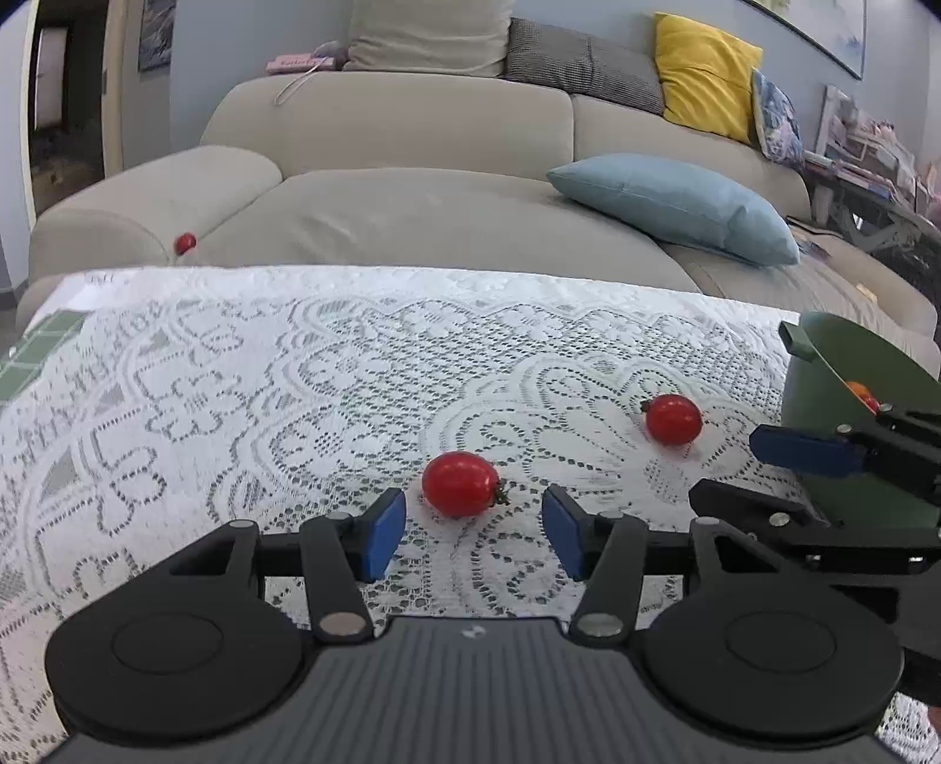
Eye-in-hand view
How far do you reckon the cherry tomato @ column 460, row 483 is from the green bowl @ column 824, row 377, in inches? roughly 7.8 in
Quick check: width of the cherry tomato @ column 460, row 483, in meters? roughly 0.033 m
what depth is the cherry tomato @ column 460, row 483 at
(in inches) roughly 6.9 in
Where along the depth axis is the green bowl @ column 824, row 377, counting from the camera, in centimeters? roughly 17.8 cm
